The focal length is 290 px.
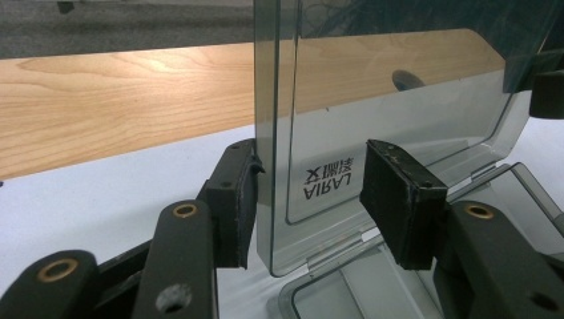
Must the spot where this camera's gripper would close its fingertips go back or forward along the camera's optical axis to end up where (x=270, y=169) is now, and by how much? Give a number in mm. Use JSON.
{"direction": "back", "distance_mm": 19}

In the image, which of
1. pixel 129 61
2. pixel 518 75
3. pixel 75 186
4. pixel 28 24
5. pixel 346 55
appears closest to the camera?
pixel 346 55

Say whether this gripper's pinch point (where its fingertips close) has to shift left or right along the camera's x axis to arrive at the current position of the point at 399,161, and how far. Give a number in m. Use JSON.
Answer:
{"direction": "right", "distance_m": 0.023}

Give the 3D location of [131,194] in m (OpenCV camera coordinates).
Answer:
(-0.079, 0.018, 0.151)

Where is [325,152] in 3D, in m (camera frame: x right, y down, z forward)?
(0.015, -0.003, 0.103)

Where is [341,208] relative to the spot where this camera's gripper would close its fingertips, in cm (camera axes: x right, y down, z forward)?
(1.5, 1.8, 0.9)

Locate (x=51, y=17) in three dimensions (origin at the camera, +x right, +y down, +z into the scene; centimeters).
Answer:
(-84.5, -52.0, 105.0)

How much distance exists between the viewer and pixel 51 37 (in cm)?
100.6

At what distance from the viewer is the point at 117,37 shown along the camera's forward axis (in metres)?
1.099

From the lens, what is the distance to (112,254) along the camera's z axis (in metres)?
0.135

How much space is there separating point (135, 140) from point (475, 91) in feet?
0.695

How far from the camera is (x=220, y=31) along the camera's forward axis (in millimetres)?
1301

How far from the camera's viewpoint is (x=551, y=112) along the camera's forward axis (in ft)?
0.481

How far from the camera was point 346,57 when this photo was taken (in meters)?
0.093

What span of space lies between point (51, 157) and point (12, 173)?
0.019 metres

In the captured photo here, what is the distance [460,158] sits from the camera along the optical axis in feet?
0.621

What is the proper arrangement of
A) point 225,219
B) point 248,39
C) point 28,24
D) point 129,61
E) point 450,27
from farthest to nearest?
point 248,39 > point 28,24 > point 129,61 > point 450,27 > point 225,219

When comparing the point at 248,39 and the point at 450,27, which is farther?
the point at 248,39

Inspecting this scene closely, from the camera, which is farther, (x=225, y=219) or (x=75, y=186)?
(x=75, y=186)

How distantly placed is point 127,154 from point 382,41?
0.464ft

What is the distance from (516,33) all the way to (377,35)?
12.4 cm

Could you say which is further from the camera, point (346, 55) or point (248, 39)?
point (248, 39)

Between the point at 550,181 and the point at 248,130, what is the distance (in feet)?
0.986

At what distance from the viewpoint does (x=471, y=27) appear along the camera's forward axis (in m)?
0.136

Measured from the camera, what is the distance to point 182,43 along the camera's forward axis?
1.191 m

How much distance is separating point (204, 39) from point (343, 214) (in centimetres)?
129.7

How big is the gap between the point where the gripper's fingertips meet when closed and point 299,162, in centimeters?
1.5
